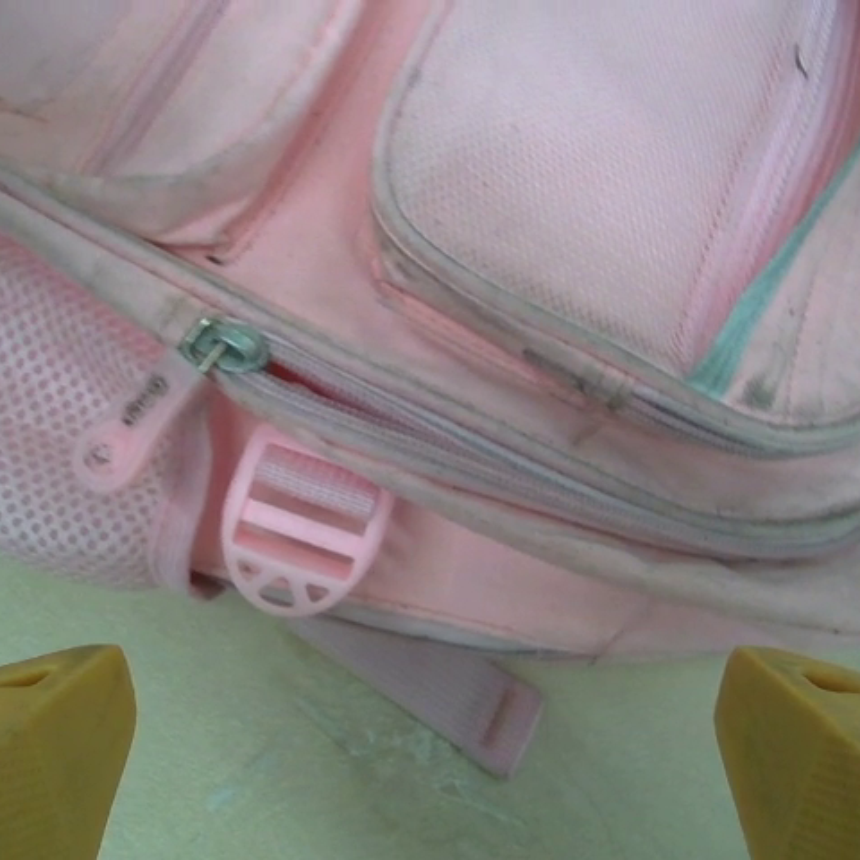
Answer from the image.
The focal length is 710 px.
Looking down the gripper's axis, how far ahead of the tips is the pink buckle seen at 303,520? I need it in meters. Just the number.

0.052

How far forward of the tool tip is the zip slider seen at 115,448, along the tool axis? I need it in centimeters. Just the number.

6.1

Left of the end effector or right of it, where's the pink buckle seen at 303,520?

left

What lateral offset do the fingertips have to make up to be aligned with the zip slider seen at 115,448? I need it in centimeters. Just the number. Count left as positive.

6.6

